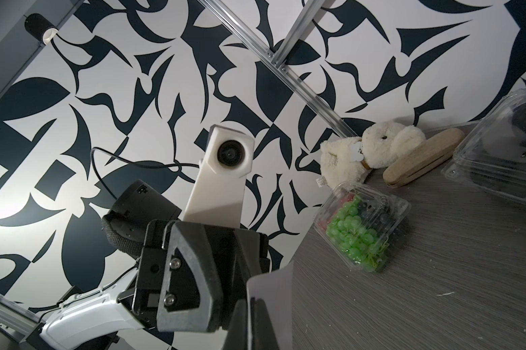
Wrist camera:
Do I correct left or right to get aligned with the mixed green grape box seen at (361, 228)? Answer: Right.
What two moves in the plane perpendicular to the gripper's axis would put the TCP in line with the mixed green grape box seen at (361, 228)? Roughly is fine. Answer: 0.21 metres right, 0.19 metres down.
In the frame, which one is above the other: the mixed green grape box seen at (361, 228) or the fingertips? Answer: The mixed green grape box seen at (361, 228).
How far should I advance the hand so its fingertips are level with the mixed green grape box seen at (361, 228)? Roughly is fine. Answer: 0.30 metres.
